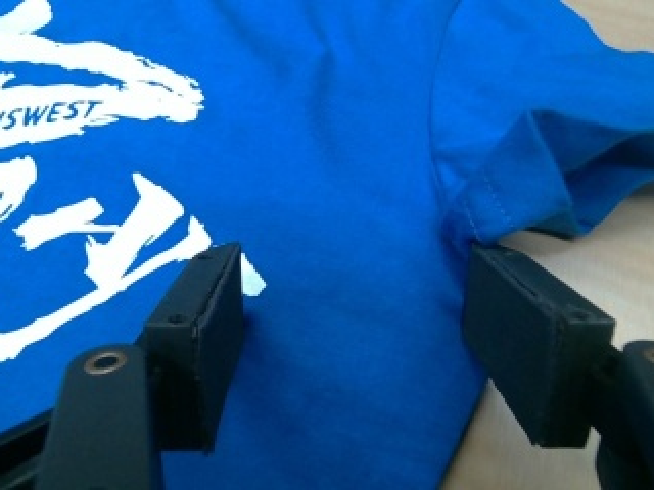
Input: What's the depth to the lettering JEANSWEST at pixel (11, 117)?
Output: ~0.125 m
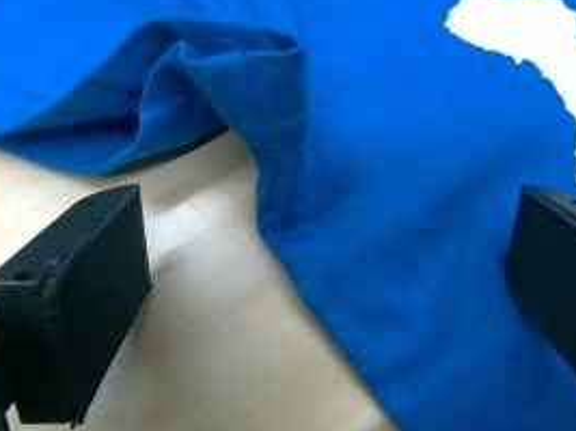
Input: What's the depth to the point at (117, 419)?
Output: ~0.089 m
